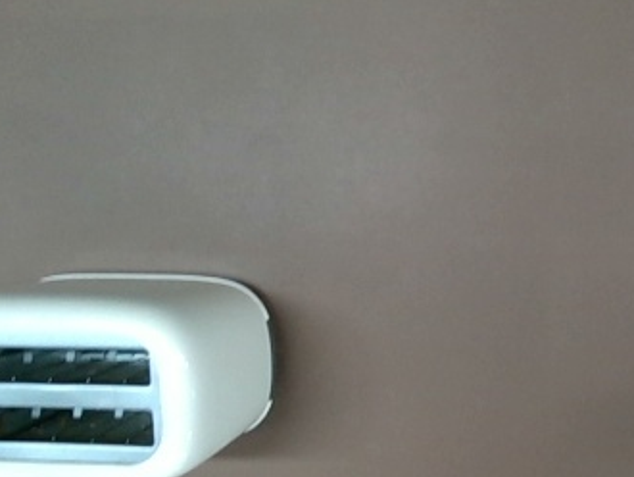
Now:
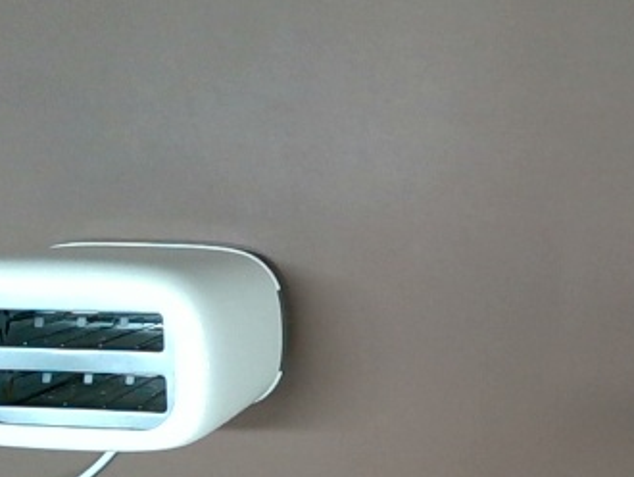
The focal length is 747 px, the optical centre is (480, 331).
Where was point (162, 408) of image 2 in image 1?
[149, 442]
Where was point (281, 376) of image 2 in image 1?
[271, 404]
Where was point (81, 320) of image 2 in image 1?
[70, 354]
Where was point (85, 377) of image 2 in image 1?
[74, 411]
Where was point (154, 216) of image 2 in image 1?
[144, 247]
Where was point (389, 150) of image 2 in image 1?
[375, 180]
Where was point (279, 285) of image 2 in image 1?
[268, 315]
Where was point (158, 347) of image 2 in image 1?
[145, 381]
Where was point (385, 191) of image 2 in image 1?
[372, 220]
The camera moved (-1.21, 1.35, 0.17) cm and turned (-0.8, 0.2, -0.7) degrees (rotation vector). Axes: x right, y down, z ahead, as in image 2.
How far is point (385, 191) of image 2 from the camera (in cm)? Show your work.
Match in image 1: (372, 220)
Lens distortion: small
Without the rotation = (372, 220) rotated by (0.8, -0.2, 0.7) degrees = (371, 208)
Disparity in y = 208 − 191 = 17 px
Pixels from centre = 208 − 331 = -123 px
Depth = (focal length × move down − pixels from centre × move ahead) ÷ disparity = (747 × 1.35 − (-123) × 0.17) ÷ 17 = (1008.45 − (-20.91)) ÷ 17 = 1029.36 ÷ 17 = 60.6 cm
